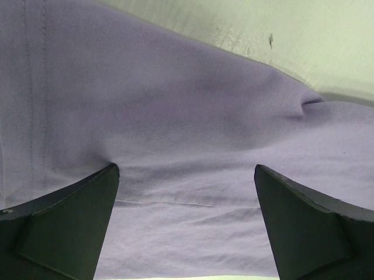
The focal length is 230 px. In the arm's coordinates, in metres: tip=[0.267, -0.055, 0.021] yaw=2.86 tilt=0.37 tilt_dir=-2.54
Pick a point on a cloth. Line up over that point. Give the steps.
Cloth: pixel (187, 117)
Going straight down, the gripper lands at: (183, 162)
Gap right in the image ≈ 0.004 m
Gap up in the image ≈ 0.034 m
Image right, in the arm's axes = (cos(yaw), sin(yaw)) = (cos(2.86), sin(2.86)) = (-0.961, 0.278)
Image up, in the arm's axes = (-sin(yaw), cos(yaw)) = (-0.278, -0.961)
Move = gap right · image right + gap up · image up = 0.004 · (-0.961, 0.278) + 0.034 · (-0.278, -0.961) = (-0.013, -0.032) m
Goal = tip + move = (0.267, -0.055) + (-0.013, -0.032) = (0.254, -0.087) m
Distance to move = √((-0.013)² + (-0.032)²) = 0.035 m
Already lined up (within 0.02 m)? 0.035 ≥ 0.02, so no
